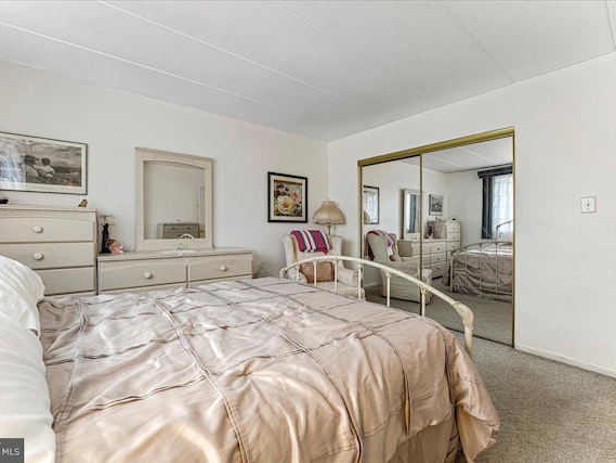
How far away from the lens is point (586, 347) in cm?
247

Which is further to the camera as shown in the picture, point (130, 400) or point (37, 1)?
point (37, 1)

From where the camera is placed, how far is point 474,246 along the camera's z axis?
3.30 meters

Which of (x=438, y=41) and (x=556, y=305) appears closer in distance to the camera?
(x=438, y=41)

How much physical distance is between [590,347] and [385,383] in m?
2.47

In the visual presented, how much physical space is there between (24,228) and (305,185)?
3136 mm

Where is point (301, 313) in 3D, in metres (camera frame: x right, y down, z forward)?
(-0.04, 0.40, 1.47)

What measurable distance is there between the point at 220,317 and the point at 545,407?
6.77 ft

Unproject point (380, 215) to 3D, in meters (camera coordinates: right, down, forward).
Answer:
(0.97, -0.22, 4.11)

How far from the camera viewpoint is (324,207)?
431 centimetres

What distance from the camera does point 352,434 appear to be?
843mm

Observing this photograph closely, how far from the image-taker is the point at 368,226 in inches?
168

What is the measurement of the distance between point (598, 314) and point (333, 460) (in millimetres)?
2706

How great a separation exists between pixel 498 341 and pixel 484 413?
2.10 m

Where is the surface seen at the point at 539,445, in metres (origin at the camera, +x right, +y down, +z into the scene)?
(1.18, 1.09, 1.60)

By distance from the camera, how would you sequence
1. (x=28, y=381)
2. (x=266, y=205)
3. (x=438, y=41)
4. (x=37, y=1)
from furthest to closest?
(x=266, y=205)
(x=438, y=41)
(x=37, y=1)
(x=28, y=381)

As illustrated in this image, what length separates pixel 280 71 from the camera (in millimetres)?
2544

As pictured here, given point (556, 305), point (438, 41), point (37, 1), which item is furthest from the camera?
point (556, 305)

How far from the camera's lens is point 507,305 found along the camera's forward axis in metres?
2.97

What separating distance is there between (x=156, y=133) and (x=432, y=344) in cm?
315

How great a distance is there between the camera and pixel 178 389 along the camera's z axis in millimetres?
776

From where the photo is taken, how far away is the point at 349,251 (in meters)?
4.49

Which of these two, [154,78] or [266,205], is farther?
[266,205]
